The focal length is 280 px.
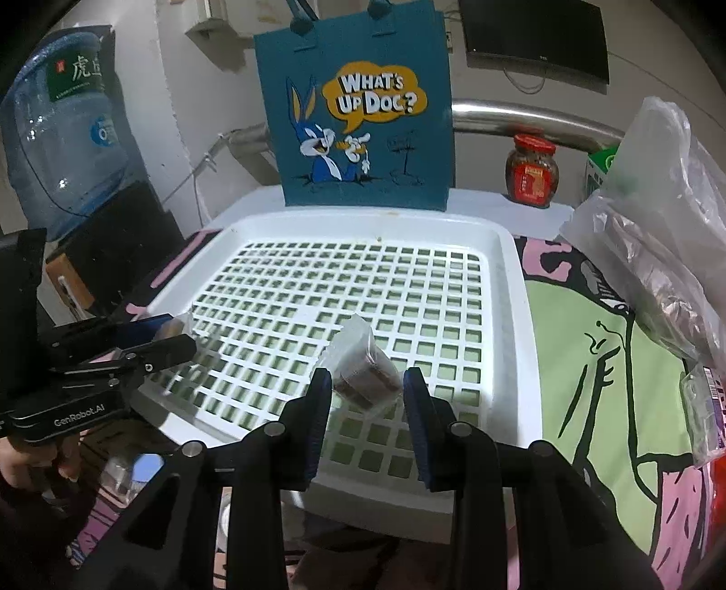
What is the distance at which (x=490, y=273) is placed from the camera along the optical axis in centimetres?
22.1

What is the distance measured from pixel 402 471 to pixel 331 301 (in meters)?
0.14

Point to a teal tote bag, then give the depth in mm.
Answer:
(359, 105), 300 mm

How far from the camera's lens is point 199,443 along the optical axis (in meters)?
0.07

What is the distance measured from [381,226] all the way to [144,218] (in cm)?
45.7

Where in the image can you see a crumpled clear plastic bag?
(658, 227)

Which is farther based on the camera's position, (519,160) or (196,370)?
(519,160)

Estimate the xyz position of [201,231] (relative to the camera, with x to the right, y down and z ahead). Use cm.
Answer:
(-26.9, -12.0, 39.1)

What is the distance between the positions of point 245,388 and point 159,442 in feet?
0.30

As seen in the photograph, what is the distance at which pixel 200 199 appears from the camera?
434 mm

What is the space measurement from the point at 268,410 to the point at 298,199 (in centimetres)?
34.8

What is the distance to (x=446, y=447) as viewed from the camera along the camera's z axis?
0.07 meters

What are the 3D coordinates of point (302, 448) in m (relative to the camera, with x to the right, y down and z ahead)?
(-0.018, 0.042, 0.072)

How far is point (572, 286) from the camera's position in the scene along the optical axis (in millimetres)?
209

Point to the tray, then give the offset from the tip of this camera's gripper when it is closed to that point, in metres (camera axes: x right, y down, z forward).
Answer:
[517, 291], offset (0.104, -0.046, 0.041)

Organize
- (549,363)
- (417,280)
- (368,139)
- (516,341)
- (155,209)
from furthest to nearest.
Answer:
(155,209) > (368,139) > (417,280) > (549,363) > (516,341)

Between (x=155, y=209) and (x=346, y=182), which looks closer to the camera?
(x=346, y=182)

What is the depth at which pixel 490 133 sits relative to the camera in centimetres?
34.4

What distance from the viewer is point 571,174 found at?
350 millimetres

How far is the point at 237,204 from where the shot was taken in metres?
0.48

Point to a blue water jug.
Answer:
[64,136]

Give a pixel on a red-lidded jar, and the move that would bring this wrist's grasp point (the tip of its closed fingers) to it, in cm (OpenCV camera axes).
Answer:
(532, 170), offset (22.9, -22.0, 17.2)
